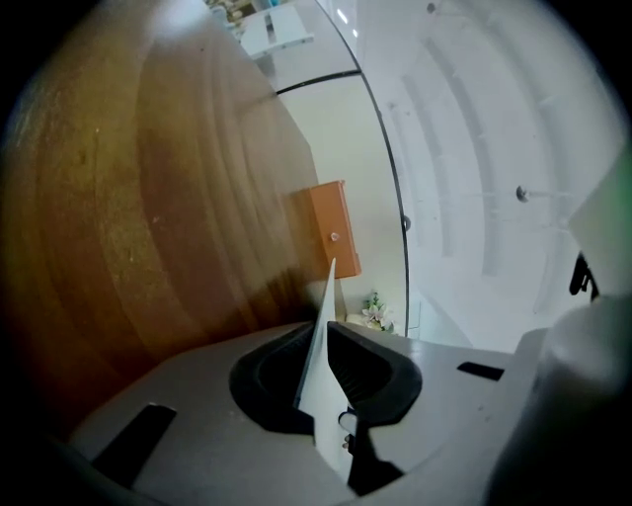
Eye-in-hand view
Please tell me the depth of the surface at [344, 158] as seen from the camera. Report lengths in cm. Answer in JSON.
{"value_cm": 43.4}
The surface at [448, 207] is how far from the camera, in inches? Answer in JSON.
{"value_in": 111.8}
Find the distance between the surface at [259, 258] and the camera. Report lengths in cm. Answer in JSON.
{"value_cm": 10.6}
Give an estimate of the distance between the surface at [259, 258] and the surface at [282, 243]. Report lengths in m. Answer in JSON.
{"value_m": 0.046}
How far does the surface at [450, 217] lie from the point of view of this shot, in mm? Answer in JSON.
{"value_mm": 2850}
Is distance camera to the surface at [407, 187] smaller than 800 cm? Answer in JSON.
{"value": true}
